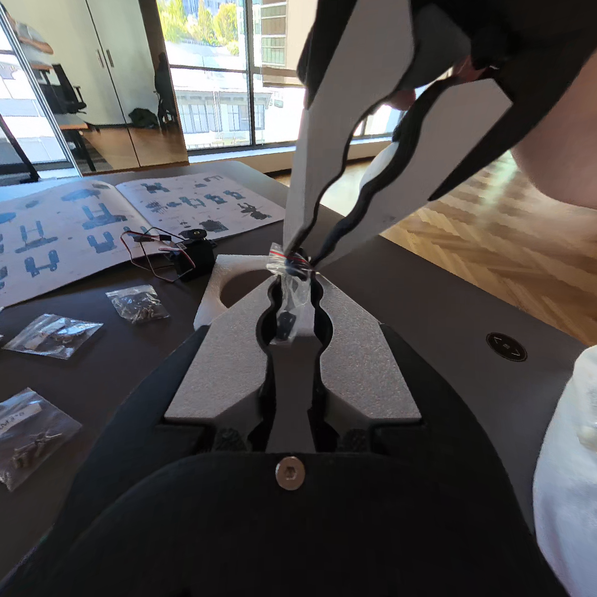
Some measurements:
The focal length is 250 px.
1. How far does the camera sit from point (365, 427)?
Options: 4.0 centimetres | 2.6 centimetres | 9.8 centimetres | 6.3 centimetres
6.3 centimetres
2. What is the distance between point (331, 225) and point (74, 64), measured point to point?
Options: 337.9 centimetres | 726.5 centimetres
337.9 centimetres
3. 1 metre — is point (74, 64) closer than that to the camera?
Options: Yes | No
No
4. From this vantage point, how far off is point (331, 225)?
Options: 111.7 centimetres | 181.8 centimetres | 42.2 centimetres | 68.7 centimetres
42.2 centimetres
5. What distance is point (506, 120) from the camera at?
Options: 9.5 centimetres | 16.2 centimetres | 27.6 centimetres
9.5 centimetres
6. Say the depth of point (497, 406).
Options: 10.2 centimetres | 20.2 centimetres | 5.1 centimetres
20.2 centimetres
